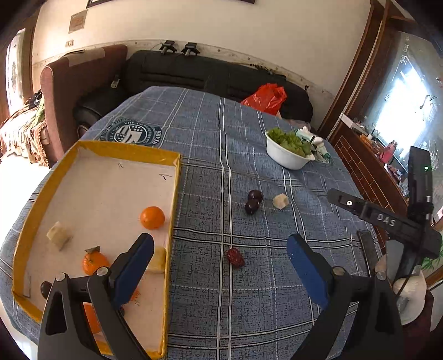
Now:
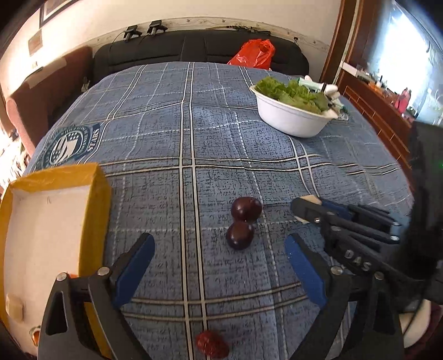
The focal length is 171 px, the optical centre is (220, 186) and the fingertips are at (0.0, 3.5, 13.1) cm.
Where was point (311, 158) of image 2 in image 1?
[292, 181]
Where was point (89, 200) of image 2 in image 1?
[178, 174]
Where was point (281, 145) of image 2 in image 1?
[276, 171]
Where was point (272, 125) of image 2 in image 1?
[273, 158]
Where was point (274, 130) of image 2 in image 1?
[274, 162]
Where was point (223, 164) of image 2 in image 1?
[244, 173]
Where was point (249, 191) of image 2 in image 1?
[257, 189]
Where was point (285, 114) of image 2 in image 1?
[282, 153]
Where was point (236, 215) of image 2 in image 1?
[250, 197]
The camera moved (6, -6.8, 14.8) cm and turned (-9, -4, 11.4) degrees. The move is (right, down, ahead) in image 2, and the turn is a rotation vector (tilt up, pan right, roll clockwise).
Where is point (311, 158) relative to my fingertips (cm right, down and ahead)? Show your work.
Match in image 1: (292, 181)
Lens distortion: large, but it has little effect on this depth
With the camera's turn undone = (292, 181) rotated by (9, 4, -11.4) degrees = (303, 137)
Disparity in y = 137 - 158 = -21 px
Pixels from centre = 137 - 186 = -49 px
Depth = (focal length · move down - pixels from centre · move ahead) / disparity = (171 · (-6.8) - (-49) · 14.8) / (-21) = (-1162.8 - (-725.2)) / (-21) = -437.6 / (-21) = 20.8 cm
Right of the camera ≈ 12.5 cm
Down from the camera ≈ -3.8 cm
Offset = (right, down, depth) - fingertips = (12.5, -3.8, 20.8) - (0.0, 3.5, 13.1) = (12.5, -7.3, 7.7) cm
Would closing now pinch that exact spot? no
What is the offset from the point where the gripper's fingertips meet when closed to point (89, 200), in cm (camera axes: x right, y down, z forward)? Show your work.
Match in image 1: (178, 174)
Lens distortion: too large to triangulate
Depth ≈ 11.8 cm
Right of the camera ≈ -11.7 cm
Down from the camera ≈ 1.2 cm
Offset = (right, down, depth) - fingertips = (-11.7, 1.2, 11.8) - (0.0, 3.5, 13.1) = (-11.7, -2.3, -1.3) cm
Would closing now pinch that exact spot? no
